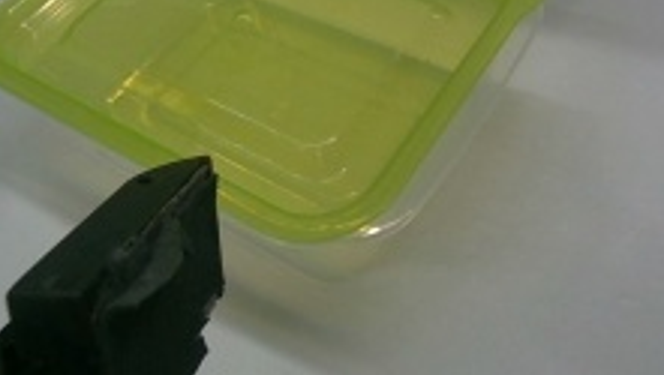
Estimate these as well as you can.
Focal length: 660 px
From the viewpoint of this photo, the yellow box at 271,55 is 25.0 cm away.
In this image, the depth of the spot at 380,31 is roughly 24.7 cm.
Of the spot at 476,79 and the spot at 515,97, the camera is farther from the spot at 515,97.
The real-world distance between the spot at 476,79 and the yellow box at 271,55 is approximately 10.5 cm.
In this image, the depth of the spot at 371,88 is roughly 23.4 cm.
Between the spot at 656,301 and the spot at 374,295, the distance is 8.0 cm.
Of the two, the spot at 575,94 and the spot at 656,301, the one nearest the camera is the spot at 656,301.
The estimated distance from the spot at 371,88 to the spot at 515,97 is 5.1 cm.
